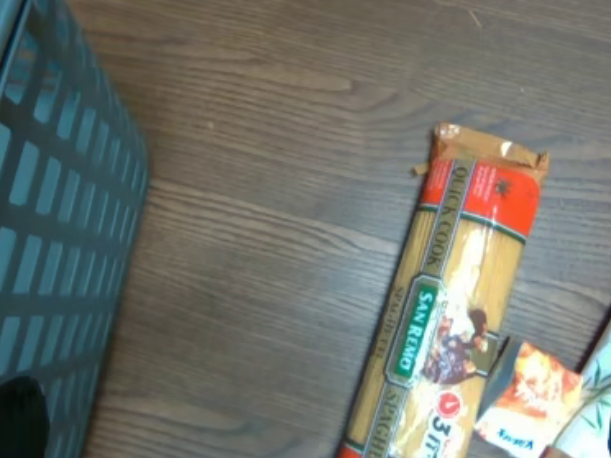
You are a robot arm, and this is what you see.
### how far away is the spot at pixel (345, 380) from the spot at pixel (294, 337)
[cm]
roughly 5.0 centimetres

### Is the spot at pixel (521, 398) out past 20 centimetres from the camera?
yes

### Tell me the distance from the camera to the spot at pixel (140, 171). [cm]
roughly 39.1 centimetres

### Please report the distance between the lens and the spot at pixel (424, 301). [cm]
roughly 37.9 centimetres

